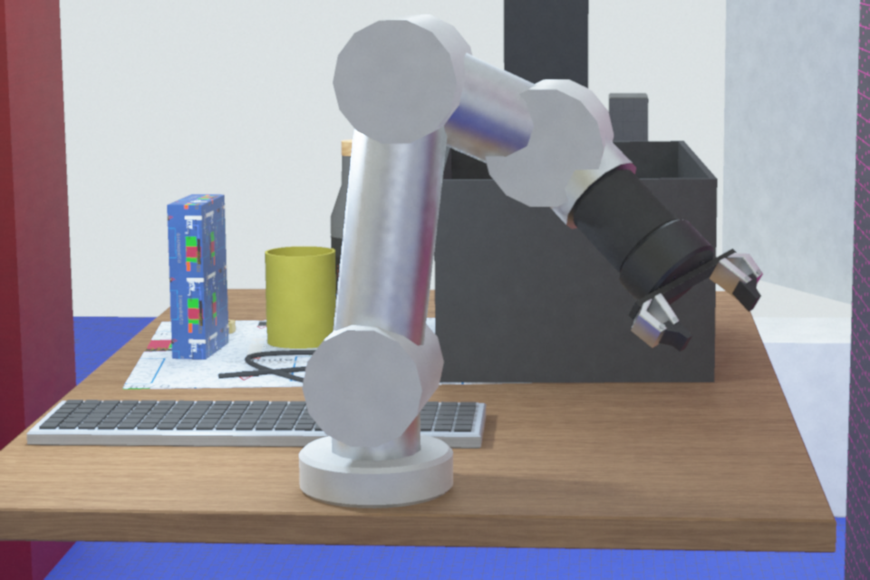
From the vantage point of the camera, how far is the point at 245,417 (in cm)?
190.8

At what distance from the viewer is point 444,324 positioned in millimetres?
2107

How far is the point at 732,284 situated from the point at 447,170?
0.682 metres

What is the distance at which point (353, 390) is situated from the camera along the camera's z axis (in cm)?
165.0

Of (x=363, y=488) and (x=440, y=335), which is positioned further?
(x=440, y=335)

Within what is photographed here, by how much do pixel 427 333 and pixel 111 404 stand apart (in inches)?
15.96

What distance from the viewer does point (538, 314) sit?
6.894 feet

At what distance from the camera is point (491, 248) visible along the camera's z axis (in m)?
2.090

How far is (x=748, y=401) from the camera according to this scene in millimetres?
2023

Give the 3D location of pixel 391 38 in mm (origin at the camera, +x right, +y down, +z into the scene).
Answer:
(-35, -204, 1592)

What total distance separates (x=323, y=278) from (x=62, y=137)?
80.83 inches

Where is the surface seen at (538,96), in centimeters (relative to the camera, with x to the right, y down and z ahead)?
(8.8, -16.4, 166.5)

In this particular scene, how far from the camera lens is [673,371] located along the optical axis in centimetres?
210.7

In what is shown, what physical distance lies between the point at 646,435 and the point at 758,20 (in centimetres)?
576.9

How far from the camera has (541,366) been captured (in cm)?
211.1

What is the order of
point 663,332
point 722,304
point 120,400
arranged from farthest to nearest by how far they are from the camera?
point 722,304, point 120,400, point 663,332

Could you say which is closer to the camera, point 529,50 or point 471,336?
point 471,336

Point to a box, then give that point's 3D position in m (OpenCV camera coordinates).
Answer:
(198, 275), at (-0.270, -0.016, 2.231)
